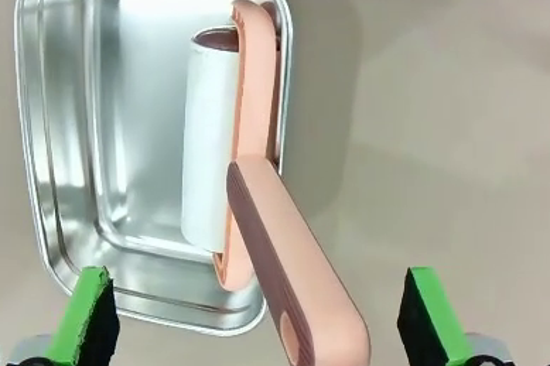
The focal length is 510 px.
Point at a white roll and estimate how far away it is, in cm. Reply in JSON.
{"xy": [214, 67], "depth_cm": 21.2}
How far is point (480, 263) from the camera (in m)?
0.274
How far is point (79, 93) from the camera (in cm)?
26.9
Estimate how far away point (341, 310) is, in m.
0.124
